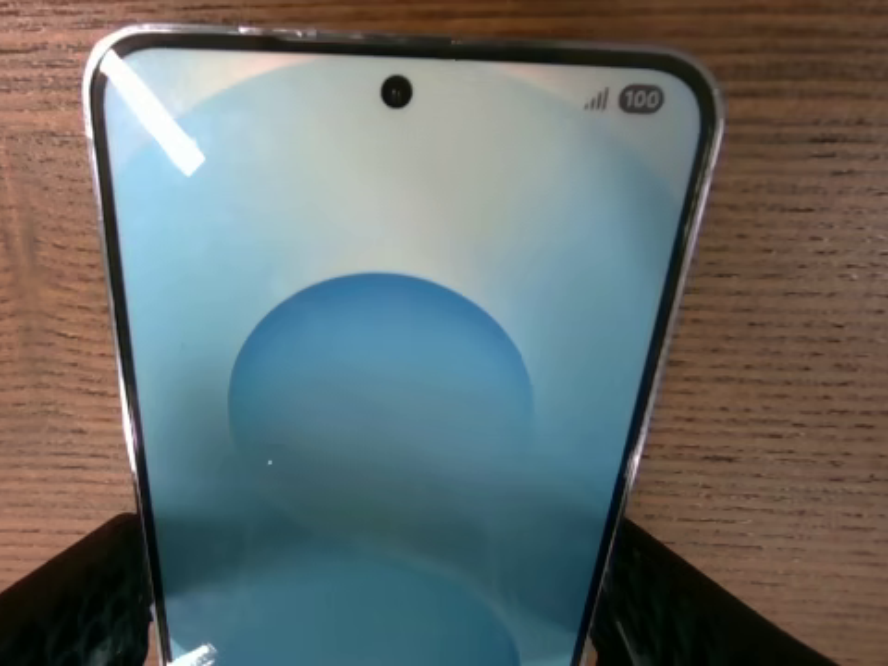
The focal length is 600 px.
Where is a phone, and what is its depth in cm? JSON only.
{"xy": [400, 206], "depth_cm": 6.9}
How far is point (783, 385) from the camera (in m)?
0.087
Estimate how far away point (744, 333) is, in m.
0.084
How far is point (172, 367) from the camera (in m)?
0.077
